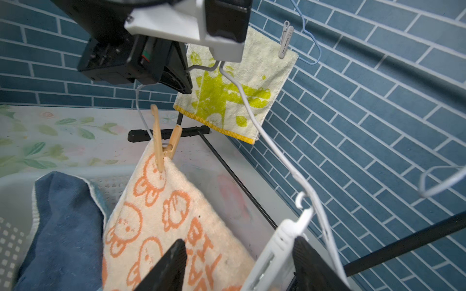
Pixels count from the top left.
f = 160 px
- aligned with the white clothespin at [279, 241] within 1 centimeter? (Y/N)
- N
